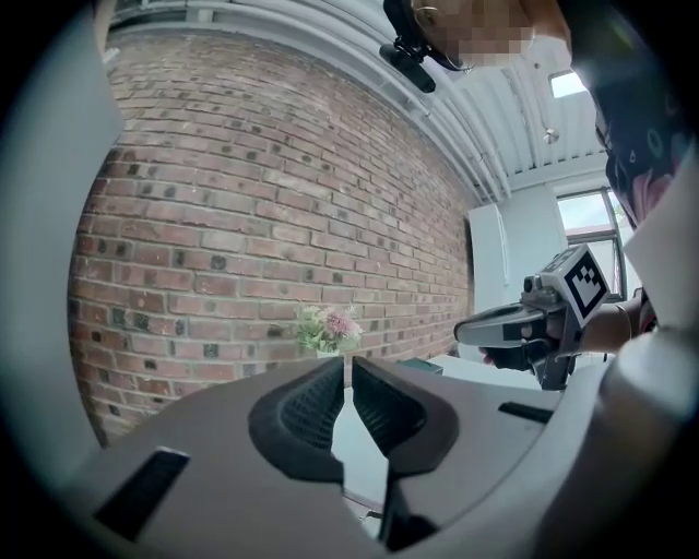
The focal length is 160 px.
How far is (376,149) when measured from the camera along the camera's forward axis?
75.4 centimetres

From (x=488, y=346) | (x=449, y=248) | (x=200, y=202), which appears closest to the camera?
(x=488, y=346)

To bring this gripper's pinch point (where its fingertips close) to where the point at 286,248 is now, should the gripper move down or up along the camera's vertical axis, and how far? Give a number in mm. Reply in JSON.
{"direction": "up", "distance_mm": 142}

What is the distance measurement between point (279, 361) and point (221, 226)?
1.402 feet

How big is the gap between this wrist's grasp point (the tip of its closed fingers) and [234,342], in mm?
439

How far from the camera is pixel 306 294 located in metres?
0.514

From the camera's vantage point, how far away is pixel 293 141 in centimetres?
50.2

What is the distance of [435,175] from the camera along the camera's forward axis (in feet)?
3.723

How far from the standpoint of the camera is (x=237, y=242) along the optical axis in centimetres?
40.6

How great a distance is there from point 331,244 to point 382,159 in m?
0.609

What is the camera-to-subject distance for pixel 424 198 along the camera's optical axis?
0.977 meters

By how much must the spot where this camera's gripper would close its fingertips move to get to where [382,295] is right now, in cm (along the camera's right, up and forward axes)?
(14.3, -2.5, 59.3)

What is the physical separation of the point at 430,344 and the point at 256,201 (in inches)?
44.92

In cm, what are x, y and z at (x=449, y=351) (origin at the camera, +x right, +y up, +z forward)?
(78.2, -56.9, 109.6)

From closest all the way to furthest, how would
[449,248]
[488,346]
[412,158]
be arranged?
[488,346] < [412,158] < [449,248]

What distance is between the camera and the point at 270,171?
45.9 centimetres

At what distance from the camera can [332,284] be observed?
56.9 cm

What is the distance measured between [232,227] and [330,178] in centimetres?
40.2

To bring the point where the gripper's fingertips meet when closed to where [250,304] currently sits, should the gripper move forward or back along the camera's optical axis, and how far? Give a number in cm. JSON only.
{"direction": "forward", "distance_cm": 30.9}

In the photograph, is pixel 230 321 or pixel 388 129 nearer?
pixel 230 321

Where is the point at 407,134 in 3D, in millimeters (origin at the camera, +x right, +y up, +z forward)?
(454, 1081, 979)

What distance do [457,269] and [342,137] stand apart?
1224 mm

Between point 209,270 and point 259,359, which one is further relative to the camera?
point 259,359

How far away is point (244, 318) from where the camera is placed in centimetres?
40.6

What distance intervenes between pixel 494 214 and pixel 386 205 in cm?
125.4

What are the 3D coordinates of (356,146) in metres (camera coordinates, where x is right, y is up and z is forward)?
(0.042, 0.631, 0.676)

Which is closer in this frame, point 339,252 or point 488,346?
point 488,346
